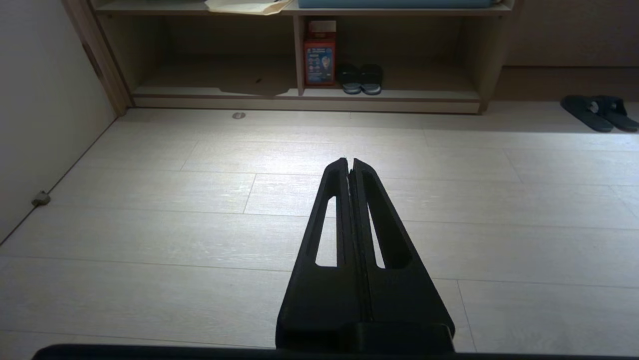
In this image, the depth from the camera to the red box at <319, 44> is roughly 1393mm.
